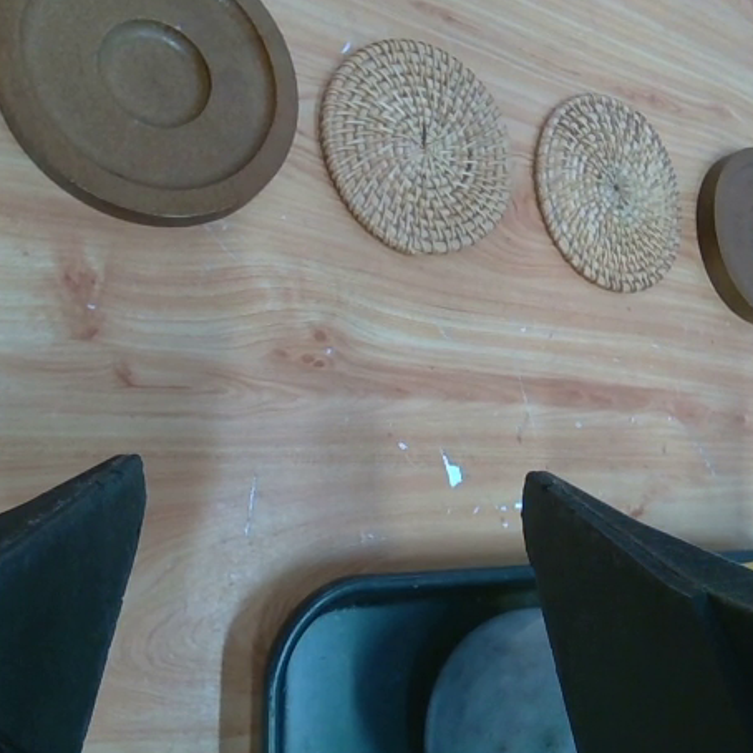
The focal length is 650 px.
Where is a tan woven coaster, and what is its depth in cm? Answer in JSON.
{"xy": [413, 136], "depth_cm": 28.6}
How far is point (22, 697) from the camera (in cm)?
9.3
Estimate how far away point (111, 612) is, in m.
0.129
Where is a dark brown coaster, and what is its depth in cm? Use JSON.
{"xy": [151, 103], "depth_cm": 23.4}
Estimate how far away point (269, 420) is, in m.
0.250
